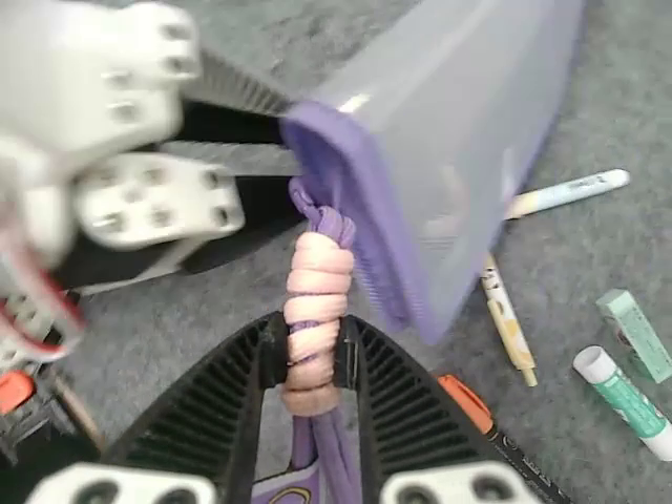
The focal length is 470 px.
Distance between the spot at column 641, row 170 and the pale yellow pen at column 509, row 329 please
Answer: ~14.1 cm
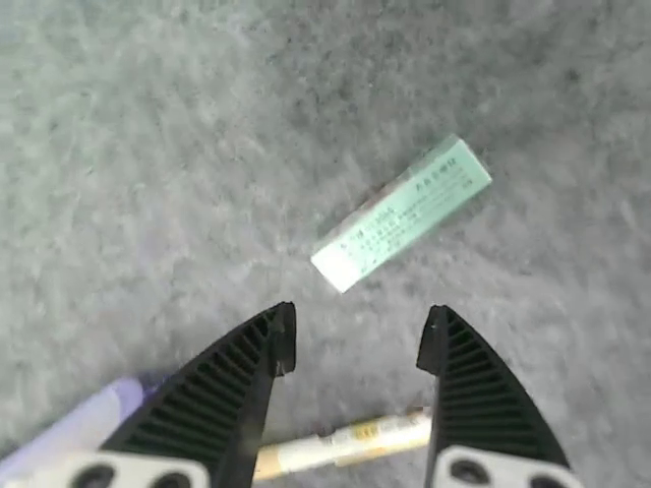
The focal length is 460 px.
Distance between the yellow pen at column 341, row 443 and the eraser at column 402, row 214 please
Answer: ~9.3 cm
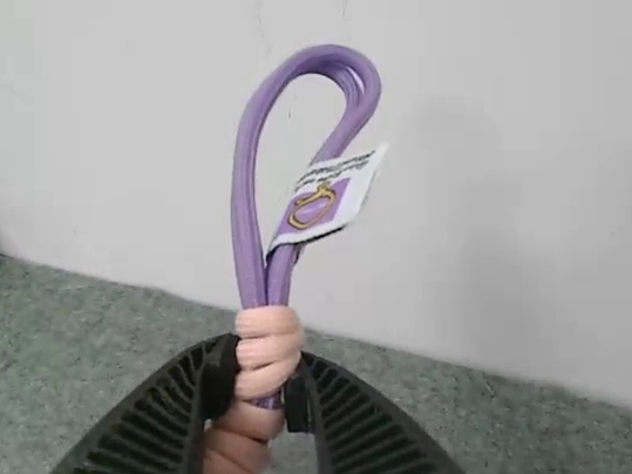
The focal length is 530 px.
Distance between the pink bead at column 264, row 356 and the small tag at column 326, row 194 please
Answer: ~4.0 cm
